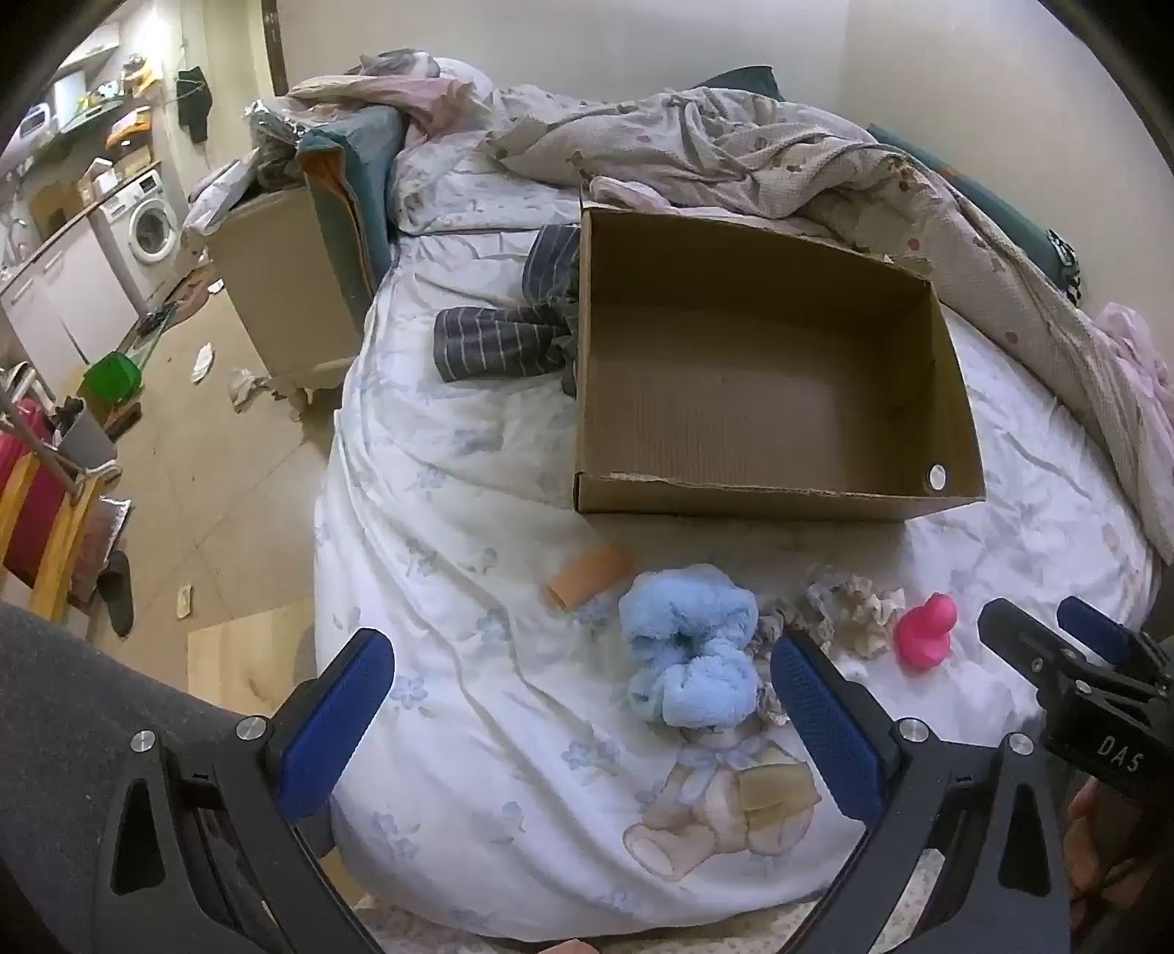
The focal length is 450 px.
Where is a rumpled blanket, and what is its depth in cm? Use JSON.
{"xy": [734, 147], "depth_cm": 60.7}
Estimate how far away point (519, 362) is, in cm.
37.0
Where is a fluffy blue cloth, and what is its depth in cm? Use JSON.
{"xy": [690, 646], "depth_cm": 21.9}
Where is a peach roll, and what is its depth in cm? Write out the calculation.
Location: (591, 573)
Endpoints: (552, 598), (623, 553)
Span in pixels = sqrt((623 - 552)^2 + (598 - 553)^2) = 84 px
Physical span ≈ 5.2 cm
Distance = focal length * physical span / span in pixels = 450 * 5.2 / 84 = 27.9 cm
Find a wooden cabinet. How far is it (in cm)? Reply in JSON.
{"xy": [279, 294], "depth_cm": 67.9}
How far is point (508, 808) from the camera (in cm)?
19.5
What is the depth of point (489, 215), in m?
0.571
